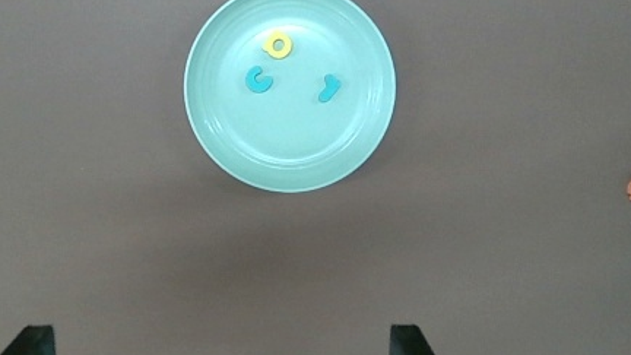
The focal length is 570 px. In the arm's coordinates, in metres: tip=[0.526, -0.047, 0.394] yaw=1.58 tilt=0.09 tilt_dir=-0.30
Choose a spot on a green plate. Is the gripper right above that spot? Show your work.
Green plate: pixel (289, 73)
Where the gripper would land: (261, 115)
Gap right in the picture ≈ 0.028 m
Gap up in the picture ≈ 0.040 m
Picture right, in the arm's axes = (cos(yaw), sin(yaw)) = (cos(1.58), sin(1.58)) = (-0.009, 1.000)
Picture up, in the arm's axes = (-sin(yaw), cos(yaw)) = (-1.000, -0.009)
Move = gap right × picture right + gap up × picture up = 0.028 × (-0.009, 1.000) + 0.040 × (-1.000, -0.009) = (-0.040, 0.028) m
New position = tip + move = (0.526, -0.047) + (-0.040, 0.028) = (0.486, -0.019) m
Distance to move = √((-0.040)² + 0.028²) = 0.049 m
Lined up (within 0.02 m)? 0.049 ≥ 0.02, so no
